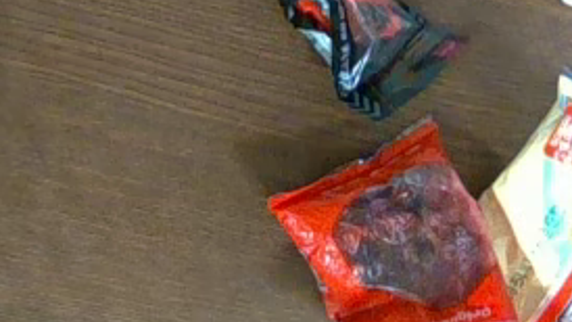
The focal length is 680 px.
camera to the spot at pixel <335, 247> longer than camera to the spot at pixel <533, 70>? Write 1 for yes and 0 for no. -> 0
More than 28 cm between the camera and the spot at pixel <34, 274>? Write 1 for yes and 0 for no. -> 1
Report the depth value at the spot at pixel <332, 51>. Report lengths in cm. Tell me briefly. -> 38.9 cm or so.
